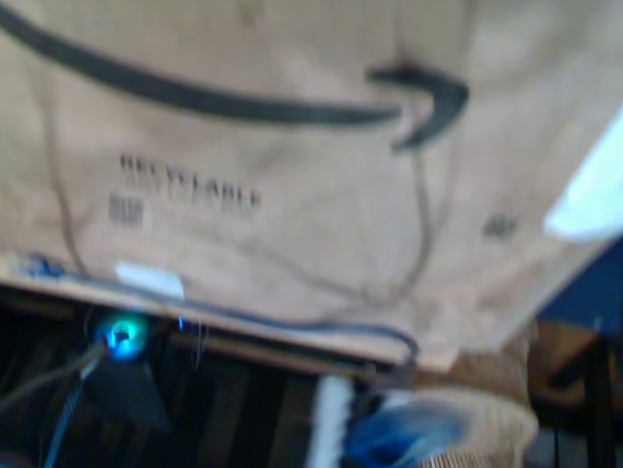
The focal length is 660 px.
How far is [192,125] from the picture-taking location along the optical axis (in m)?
0.378

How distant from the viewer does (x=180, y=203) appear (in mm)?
442

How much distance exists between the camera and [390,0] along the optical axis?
29.1cm

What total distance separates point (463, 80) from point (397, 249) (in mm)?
145

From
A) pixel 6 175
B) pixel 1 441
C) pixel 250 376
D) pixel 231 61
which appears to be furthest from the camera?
pixel 250 376

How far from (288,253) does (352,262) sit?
0.150ft

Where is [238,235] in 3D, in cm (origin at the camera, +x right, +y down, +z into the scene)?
(-5.0, 0.1, 45.9)

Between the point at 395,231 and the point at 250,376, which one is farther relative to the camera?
the point at 250,376

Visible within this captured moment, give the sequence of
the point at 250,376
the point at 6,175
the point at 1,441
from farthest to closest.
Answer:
the point at 250,376 → the point at 1,441 → the point at 6,175

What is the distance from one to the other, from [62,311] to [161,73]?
1.841m

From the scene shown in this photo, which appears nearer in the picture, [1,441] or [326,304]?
[326,304]

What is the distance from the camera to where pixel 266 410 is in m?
2.579

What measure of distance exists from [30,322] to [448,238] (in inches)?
74.46

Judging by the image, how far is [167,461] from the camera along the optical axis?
2.526 metres

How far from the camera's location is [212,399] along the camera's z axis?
2.605 meters

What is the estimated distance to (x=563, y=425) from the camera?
2.594 metres

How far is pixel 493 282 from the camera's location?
1.490 ft

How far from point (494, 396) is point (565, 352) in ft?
1.822

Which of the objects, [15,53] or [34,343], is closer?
[15,53]

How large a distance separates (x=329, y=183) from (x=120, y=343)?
130.0 cm

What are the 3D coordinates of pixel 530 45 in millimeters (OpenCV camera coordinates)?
(97, -84, 301)

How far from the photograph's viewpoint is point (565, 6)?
28.0 cm

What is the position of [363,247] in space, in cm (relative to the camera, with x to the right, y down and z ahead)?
(3.5, 0.9, 44.4)
